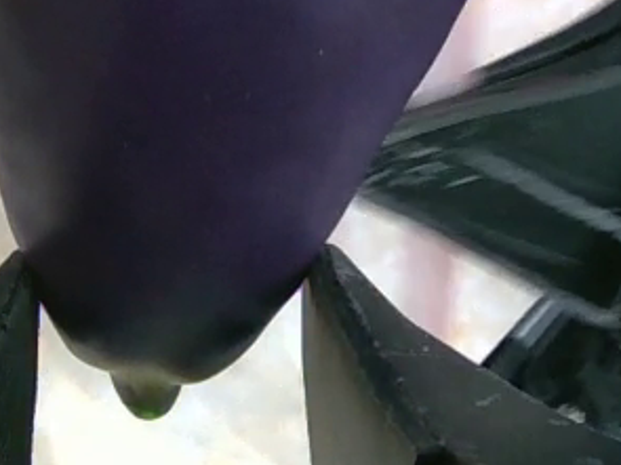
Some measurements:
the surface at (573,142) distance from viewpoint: 9 inches.
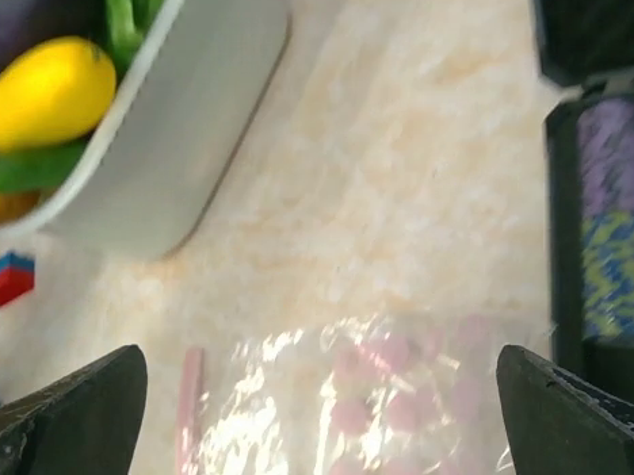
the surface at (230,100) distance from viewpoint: 21 inches.
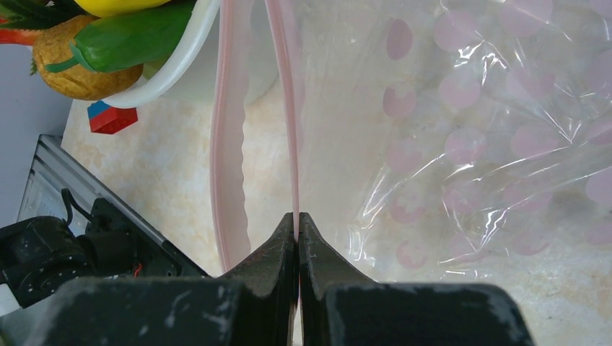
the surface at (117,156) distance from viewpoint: 19 inches.
